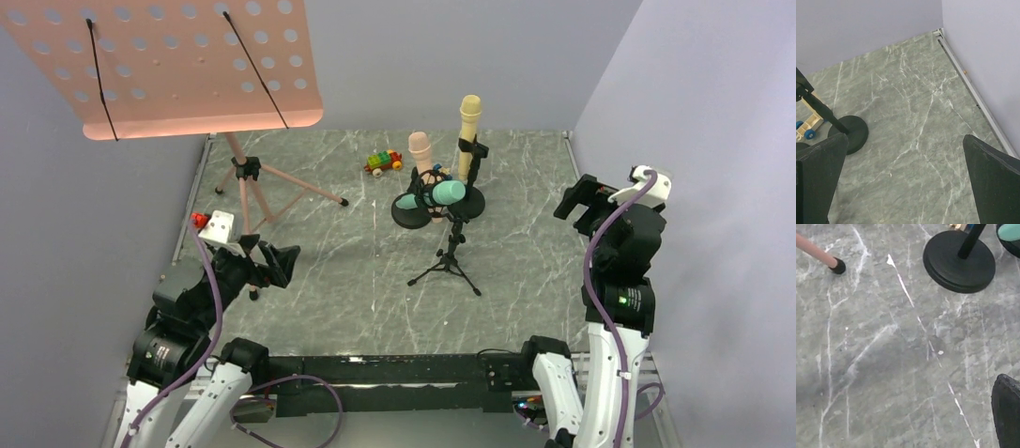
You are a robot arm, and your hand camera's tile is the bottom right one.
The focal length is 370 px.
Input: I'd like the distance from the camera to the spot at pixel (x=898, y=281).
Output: 0.544 metres
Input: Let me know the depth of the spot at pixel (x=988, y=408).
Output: 0.474 metres
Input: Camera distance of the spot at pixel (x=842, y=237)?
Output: 0.562 metres
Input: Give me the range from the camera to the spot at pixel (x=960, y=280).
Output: 0.551 metres
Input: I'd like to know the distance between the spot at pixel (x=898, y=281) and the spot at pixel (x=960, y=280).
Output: 0.092 metres
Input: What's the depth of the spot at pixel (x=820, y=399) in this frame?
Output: 0.432 metres
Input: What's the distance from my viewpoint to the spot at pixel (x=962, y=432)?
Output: 0.450 metres
